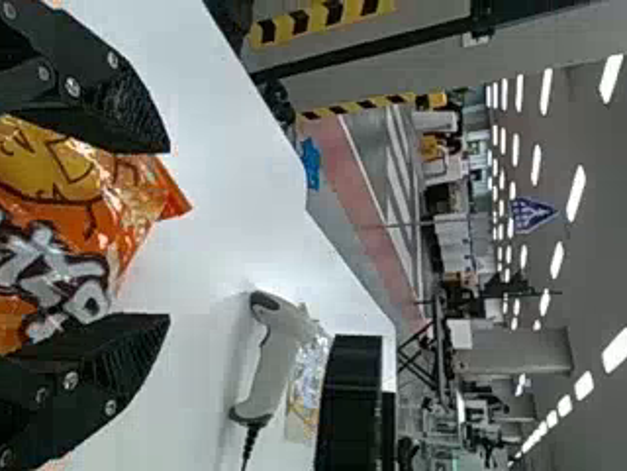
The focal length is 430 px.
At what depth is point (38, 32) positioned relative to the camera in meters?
0.14

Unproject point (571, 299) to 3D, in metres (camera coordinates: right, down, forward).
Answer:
(4.147, 1.028, 6.817)

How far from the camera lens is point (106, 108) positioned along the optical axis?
18.0 cm

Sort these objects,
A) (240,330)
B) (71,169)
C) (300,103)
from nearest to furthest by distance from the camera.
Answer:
(71,169)
(240,330)
(300,103)

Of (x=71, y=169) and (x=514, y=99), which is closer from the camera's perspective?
(x=71, y=169)

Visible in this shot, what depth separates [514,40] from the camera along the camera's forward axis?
2.16 metres

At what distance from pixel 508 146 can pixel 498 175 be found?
0.71 meters

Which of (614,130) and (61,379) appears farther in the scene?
(614,130)

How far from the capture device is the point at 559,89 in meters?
6.44

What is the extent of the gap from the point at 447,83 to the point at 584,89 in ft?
13.60

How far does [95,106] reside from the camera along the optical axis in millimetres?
173

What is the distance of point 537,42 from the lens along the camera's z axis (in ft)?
7.08

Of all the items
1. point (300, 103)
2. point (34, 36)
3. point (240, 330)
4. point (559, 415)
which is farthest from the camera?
point (559, 415)

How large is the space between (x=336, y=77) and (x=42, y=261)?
2437 mm

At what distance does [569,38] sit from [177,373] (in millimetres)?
2489

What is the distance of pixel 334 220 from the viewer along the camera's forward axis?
11.626ft

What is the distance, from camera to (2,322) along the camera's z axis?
8.43 inches

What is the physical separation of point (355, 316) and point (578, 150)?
611.4 centimetres

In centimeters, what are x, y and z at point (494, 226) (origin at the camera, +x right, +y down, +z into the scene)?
(414.1, -20.2, 970.7)

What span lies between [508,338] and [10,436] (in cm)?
847.0

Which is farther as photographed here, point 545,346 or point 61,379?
point 545,346

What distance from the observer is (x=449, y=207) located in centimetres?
928.1

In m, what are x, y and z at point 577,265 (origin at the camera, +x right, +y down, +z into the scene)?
(3.973, 0.459, 6.383)
